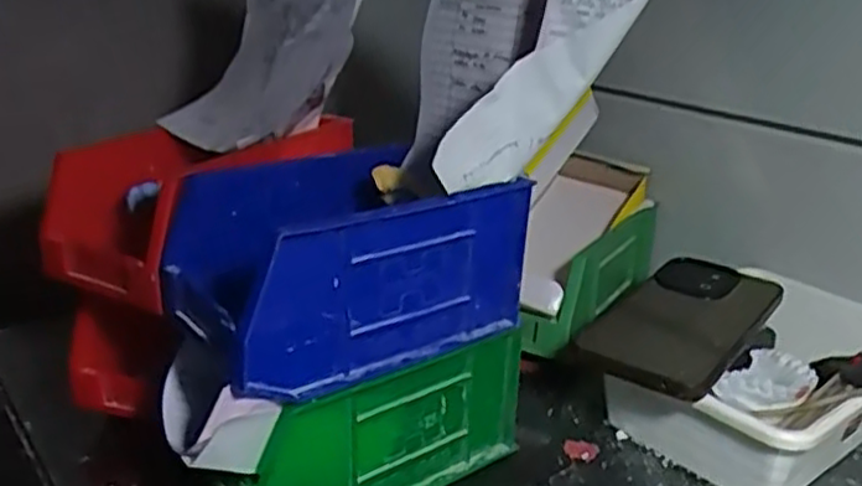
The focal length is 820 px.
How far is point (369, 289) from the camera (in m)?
0.387
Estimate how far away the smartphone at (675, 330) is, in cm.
51.6
